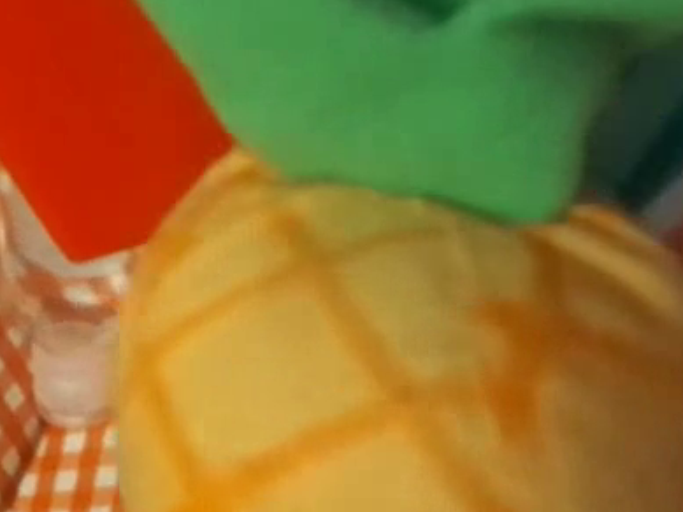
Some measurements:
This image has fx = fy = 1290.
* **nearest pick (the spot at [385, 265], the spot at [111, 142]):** the spot at [385, 265]
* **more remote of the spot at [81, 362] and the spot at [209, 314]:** the spot at [81, 362]
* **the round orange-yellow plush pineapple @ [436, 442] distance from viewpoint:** 11.1 cm
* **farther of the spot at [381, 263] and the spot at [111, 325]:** the spot at [111, 325]
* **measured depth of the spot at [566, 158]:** 13.0 cm
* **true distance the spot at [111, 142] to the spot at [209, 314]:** 8.5 cm
